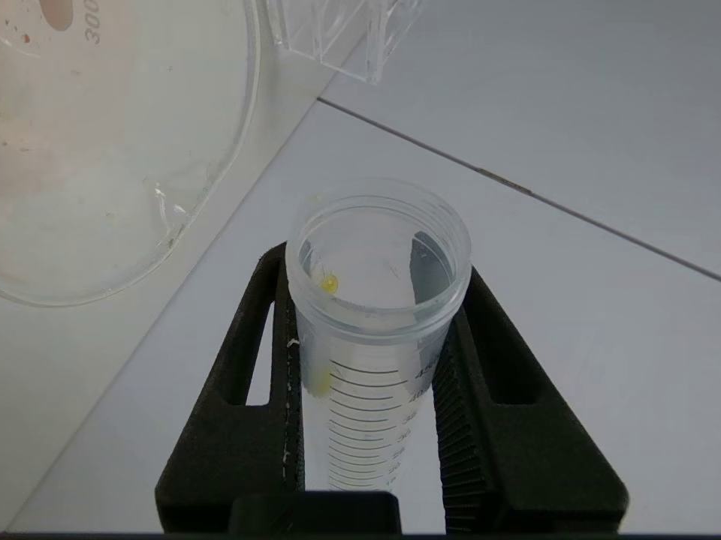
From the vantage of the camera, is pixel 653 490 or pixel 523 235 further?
pixel 523 235

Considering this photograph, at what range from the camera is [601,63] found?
1.475ft

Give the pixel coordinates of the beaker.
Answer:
(85, 151)

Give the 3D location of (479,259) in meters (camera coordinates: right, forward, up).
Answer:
(0.088, 0.376, 0.008)

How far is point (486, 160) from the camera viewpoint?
1.340 ft

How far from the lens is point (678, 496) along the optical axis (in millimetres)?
323

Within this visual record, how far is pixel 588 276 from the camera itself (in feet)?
1.229

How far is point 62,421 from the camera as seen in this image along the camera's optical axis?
29.6cm

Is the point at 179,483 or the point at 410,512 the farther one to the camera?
the point at 410,512

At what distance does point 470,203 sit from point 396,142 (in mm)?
81

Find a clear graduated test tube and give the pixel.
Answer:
[378,337]

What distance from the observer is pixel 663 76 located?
447 mm

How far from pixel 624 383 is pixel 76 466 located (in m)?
0.378

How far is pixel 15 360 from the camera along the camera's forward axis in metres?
0.234

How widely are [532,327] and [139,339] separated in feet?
0.925

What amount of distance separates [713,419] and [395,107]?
0.327 metres

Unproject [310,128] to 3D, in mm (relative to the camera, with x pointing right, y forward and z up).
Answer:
(-44, 419, 121)

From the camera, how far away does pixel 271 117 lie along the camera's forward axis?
36.9cm

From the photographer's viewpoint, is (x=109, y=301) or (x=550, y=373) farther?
(x=550, y=373)
